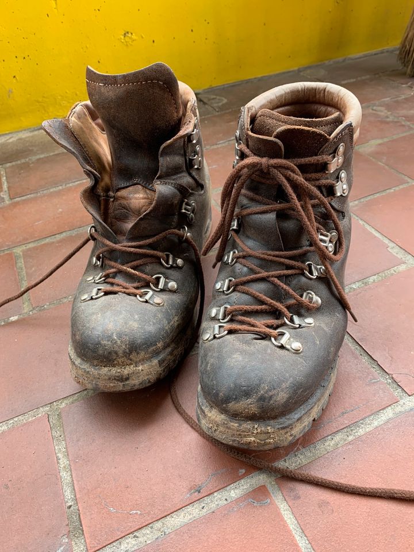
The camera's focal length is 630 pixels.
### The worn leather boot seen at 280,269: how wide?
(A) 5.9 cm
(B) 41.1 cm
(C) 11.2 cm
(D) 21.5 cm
(C)

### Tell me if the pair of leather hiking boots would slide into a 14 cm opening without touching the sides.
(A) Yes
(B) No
(B)

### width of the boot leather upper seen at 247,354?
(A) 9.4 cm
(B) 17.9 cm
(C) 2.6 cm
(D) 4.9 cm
(A)

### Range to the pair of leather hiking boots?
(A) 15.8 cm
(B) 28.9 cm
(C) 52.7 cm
(C)

